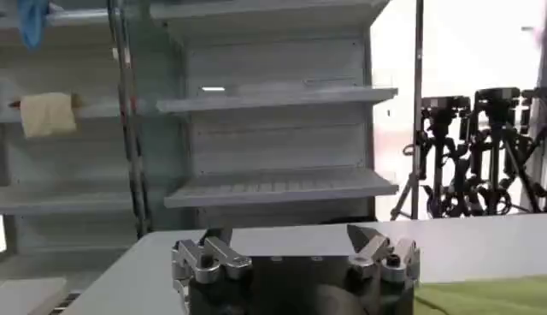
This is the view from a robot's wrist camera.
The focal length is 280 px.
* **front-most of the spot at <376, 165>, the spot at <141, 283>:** The spot at <141, 283>
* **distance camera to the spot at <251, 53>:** 139 centimetres
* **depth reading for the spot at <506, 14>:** 158 centimetres
